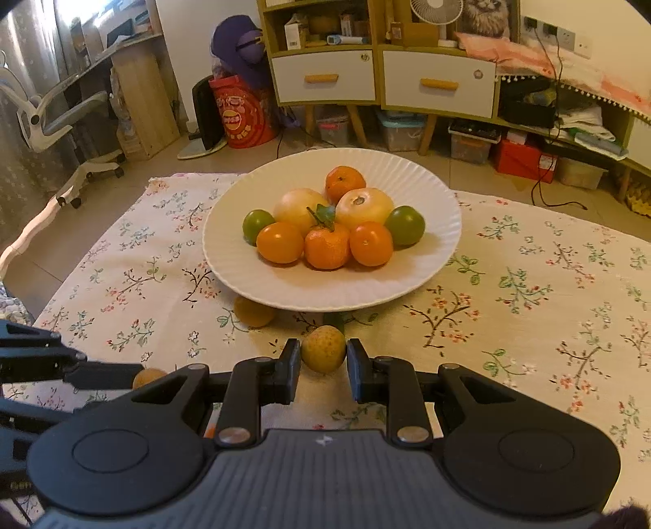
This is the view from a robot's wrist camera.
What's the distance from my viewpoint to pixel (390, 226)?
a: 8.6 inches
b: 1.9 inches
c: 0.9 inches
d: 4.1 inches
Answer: a
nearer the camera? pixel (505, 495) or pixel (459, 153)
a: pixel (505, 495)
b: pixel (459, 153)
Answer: a
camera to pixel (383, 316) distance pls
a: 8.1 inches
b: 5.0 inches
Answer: a
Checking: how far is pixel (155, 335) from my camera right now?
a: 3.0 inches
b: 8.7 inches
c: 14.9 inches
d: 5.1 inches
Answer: b
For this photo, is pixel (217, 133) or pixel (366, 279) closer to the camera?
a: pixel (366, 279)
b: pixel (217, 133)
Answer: a
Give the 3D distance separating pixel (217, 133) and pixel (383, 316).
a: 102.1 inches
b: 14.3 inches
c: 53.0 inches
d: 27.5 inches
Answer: c
